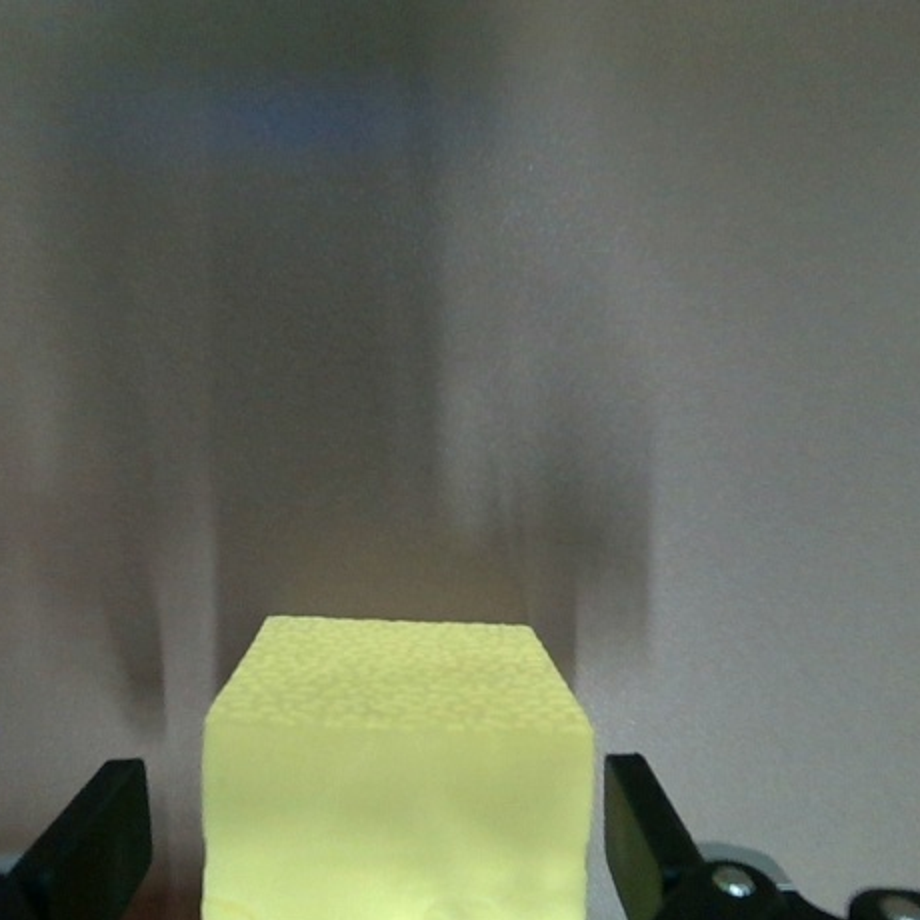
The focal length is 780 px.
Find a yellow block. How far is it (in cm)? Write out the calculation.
Position in the image: (399, 769)
Edges: (205, 789), (591, 789)
Apparent size = 591 - 205 = 386 px
Real size ≈ 5.9 cm
Distance from the camera = focal length * real size / apparent size = 780 * 5.9 / 386 = 11.9 cm
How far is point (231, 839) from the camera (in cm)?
11.7
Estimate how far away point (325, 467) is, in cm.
17.2
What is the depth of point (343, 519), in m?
0.17
